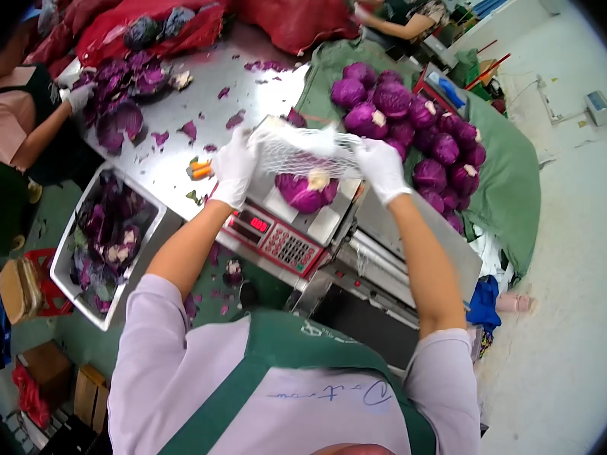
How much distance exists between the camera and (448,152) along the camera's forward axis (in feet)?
1.97

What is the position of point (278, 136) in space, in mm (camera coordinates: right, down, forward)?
(-43, -157, 382)

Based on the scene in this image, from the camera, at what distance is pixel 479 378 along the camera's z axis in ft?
1.80

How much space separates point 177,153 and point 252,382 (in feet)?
1.92

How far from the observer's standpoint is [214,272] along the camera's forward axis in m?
1.25

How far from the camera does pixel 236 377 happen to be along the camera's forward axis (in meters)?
0.20

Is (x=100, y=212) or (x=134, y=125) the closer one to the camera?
(x=134, y=125)

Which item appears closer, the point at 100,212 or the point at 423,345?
the point at 423,345

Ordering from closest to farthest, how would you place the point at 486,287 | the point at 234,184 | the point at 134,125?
the point at 234,184 < the point at 134,125 < the point at 486,287

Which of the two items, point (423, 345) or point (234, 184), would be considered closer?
point (423, 345)

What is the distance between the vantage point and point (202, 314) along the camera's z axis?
123.6cm

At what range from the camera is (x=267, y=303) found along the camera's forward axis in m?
1.33

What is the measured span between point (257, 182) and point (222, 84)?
0.41 metres

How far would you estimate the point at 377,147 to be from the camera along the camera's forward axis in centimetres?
36.5

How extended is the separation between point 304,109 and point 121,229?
0.75m

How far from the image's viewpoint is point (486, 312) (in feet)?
2.18

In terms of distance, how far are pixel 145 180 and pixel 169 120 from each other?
195mm

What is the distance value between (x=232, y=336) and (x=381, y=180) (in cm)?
30.8

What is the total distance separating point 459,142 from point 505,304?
637 mm

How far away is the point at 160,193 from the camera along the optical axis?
0.52 meters

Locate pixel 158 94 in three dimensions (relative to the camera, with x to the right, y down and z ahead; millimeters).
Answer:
(-453, -423, 543)

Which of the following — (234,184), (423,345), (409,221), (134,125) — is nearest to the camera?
(423,345)

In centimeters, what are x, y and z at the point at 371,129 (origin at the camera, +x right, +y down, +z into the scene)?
(19.0, -27.7, 60.0)
